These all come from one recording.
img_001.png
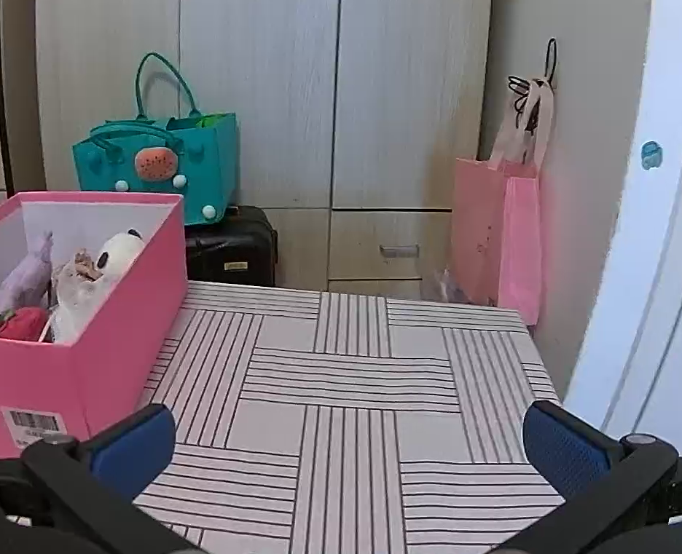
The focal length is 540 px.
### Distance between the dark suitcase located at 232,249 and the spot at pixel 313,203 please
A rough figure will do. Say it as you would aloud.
twenty-nine centimetres

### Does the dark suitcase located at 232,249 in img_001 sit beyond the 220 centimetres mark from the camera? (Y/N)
N

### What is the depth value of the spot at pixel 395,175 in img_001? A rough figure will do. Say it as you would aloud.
one hundred twenty-eight centimetres

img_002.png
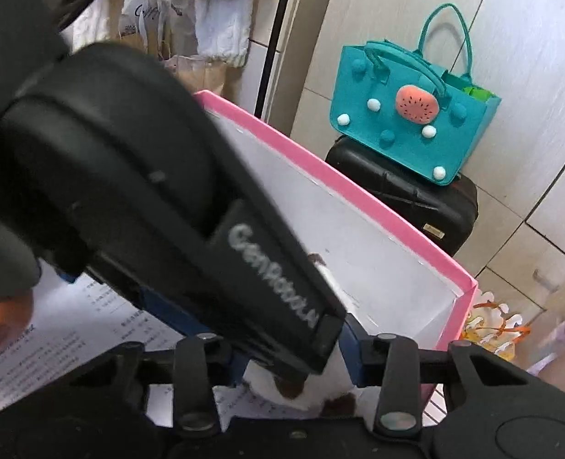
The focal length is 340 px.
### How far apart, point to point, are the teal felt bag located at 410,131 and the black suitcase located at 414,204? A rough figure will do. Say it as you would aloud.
fifteen centimetres

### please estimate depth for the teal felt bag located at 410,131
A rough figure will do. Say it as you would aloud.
sixty-two centimetres

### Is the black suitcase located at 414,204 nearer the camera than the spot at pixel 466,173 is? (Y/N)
Y

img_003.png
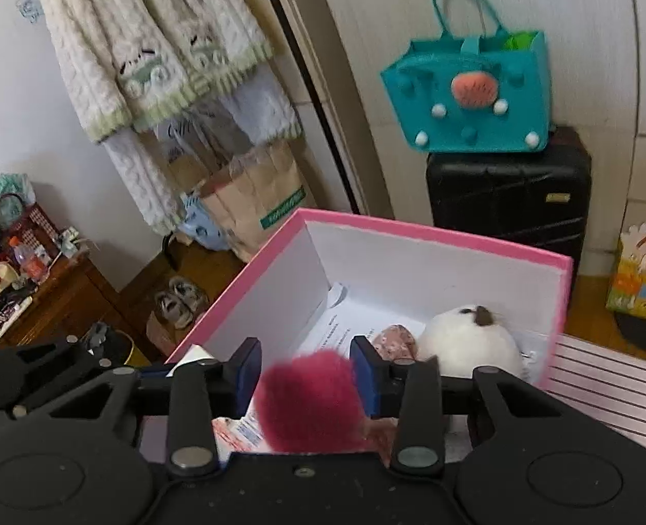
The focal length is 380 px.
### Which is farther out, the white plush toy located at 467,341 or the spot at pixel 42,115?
the spot at pixel 42,115

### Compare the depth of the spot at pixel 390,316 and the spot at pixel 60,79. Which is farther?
the spot at pixel 60,79

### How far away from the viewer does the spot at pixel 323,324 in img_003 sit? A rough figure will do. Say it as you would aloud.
thirty-five centimetres

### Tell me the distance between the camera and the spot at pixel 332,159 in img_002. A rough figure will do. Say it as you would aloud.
seventy-two centimetres

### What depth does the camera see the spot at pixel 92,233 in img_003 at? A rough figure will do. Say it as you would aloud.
one hundred thirty-nine centimetres

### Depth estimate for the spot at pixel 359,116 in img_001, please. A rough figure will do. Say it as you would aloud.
one hundred twenty-one centimetres

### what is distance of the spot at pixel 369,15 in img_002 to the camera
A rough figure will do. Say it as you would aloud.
seventy centimetres

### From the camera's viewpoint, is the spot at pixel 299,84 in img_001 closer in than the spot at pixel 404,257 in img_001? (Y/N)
Y

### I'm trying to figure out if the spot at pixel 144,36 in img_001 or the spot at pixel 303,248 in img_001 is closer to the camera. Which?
the spot at pixel 144,36 in img_001

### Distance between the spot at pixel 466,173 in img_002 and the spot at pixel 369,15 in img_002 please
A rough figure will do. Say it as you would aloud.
forty-six centimetres

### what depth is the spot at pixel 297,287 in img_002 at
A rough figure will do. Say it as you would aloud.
seven centimetres

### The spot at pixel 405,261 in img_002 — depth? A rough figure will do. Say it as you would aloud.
seventeen centimetres

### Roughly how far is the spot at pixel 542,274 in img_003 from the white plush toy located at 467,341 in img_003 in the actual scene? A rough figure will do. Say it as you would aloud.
six centimetres

